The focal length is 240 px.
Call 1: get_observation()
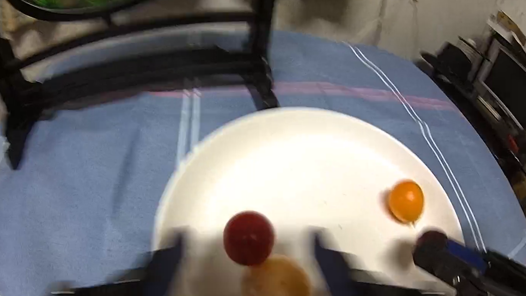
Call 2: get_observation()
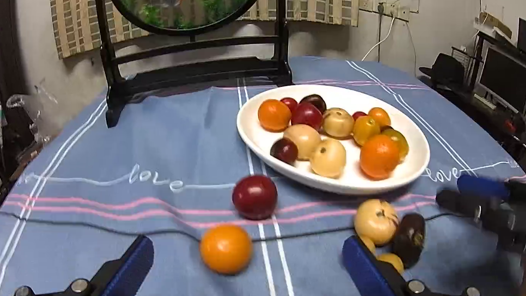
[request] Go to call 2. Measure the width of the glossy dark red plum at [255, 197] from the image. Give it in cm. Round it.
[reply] 4 centimeters.
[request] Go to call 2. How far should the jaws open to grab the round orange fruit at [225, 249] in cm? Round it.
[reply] 4 centimeters.
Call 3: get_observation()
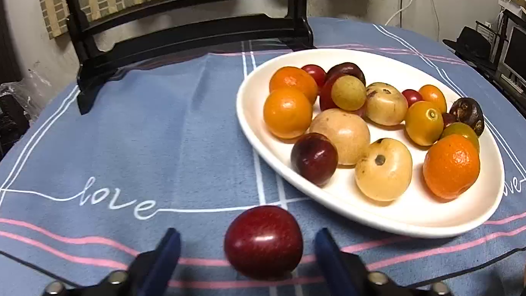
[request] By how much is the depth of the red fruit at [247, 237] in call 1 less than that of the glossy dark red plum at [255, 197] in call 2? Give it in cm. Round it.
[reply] 8 centimeters.
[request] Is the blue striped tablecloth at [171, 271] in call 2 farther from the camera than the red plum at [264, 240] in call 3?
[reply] Yes.
